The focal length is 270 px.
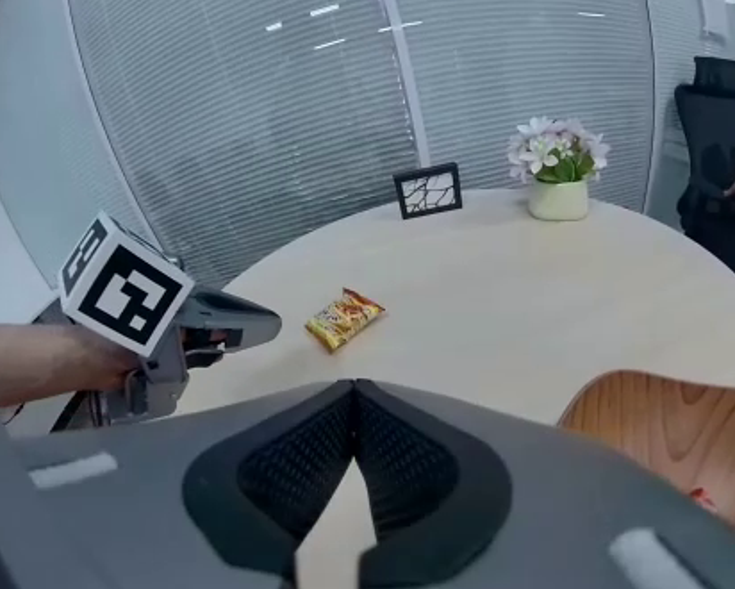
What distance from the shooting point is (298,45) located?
56.3cm

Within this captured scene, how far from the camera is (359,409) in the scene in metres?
0.105

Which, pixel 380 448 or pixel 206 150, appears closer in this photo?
pixel 380 448

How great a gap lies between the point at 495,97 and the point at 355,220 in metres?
0.593

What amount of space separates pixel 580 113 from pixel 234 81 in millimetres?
1171

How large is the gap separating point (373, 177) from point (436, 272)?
507 millimetres

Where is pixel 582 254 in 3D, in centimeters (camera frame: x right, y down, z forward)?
(35.1, -5.4, 36.9)

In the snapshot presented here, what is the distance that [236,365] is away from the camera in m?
0.392

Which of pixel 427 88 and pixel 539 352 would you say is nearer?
pixel 539 352

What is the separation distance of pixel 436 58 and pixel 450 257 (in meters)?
0.628

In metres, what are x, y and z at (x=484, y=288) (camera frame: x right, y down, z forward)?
(0.175, -0.006, 0.386)

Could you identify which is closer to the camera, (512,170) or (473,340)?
(473,340)

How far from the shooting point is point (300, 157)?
0.767 meters

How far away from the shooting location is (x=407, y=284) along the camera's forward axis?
44.2cm

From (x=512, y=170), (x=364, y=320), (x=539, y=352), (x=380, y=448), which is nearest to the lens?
(x=380, y=448)

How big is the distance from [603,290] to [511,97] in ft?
2.337

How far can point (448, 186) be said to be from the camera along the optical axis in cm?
58.3

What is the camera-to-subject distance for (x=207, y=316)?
8.02 inches

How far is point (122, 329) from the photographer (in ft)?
0.459

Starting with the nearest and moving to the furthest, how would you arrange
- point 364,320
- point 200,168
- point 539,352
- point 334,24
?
1. point 539,352
2. point 364,320
3. point 334,24
4. point 200,168

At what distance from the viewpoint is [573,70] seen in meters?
0.575

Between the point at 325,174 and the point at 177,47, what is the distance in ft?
2.164

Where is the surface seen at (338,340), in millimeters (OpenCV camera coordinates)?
(-39, 61, 362)
